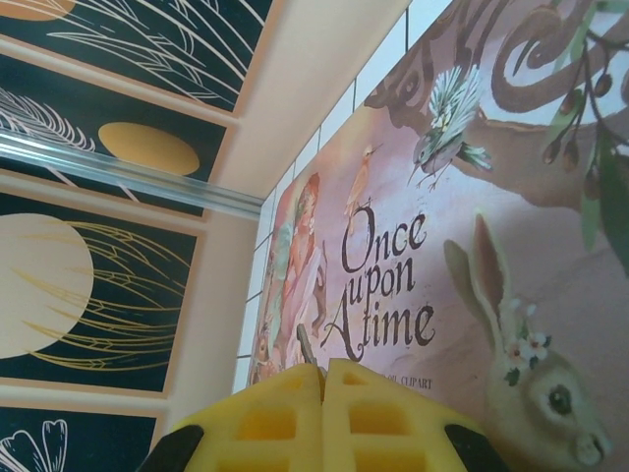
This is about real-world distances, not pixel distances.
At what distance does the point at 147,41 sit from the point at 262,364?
1.459 feet

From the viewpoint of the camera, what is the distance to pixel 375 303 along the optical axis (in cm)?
13.0

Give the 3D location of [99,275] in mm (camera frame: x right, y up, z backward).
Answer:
(-403, -67, -724)

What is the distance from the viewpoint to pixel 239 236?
0.847 metres

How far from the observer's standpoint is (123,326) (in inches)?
28.08

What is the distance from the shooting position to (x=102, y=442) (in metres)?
0.648

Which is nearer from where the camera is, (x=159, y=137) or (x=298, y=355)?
(x=298, y=355)

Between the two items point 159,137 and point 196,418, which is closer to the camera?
point 196,418

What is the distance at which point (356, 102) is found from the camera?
42.5 cm

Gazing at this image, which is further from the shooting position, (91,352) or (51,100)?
(91,352)

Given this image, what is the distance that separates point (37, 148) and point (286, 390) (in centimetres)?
85.3

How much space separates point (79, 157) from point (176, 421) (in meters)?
0.531

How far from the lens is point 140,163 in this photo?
77.1cm

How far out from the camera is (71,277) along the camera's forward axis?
706 mm

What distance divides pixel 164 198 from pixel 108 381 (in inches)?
14.33

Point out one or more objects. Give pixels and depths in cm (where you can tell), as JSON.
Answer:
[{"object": "key", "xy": [307, 347], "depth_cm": 17.6}, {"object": "box lid", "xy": [473, 246]}]

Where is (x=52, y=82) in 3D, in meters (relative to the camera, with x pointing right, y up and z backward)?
(-0.388, 0.234, -0.569)

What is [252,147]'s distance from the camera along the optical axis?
2.203 feet
